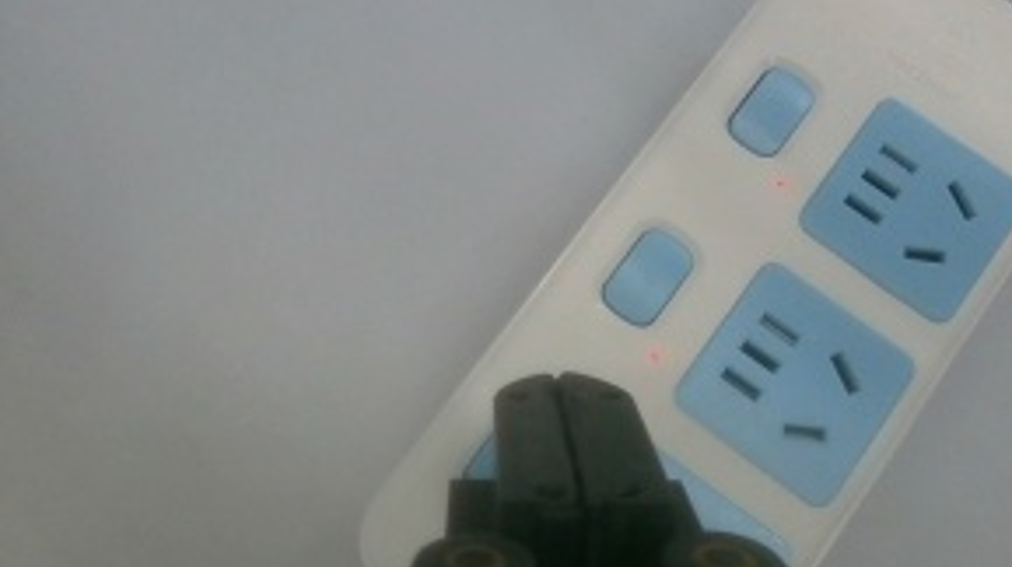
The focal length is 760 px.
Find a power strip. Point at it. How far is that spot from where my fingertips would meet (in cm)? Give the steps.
Where the fingertips would meet: at (549, 429), depth ≈ 11.2 cm
Power strip: at (775, 278), depth ≈ 14.3 cm
Ahead = object depth - fingertip depth = 14.3 - 11.2 = 3.1 cm
Right of the fingertips ≈ 4.5 cm
Down from the fingertips ≈ -2.7 cm
Straight-line distance = √(ahead² + right² + down²) = √(3.1² + 4.5² + (-2.7)²) = 6.1 cm
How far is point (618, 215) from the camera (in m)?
0.146
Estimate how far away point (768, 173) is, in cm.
14.7
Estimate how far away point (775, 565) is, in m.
0.072
